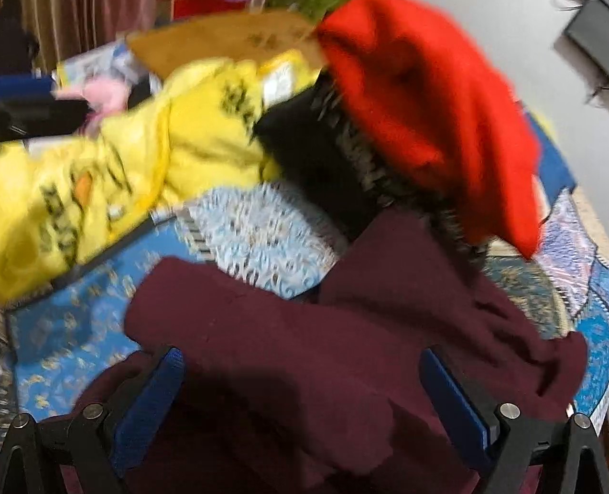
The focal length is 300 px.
deeper of pixel (x=445, y=375) and pixel (x=119, y=424) ... pixel (x=445, y=375)
pixel (x=167, y=350) z distance from camera ... 9 centimeters
viewer distance to pixel (x=147, y=383) ... 8 centimeters
lens-to-pixel (x=177, y=365) distance ... 10 centimeters
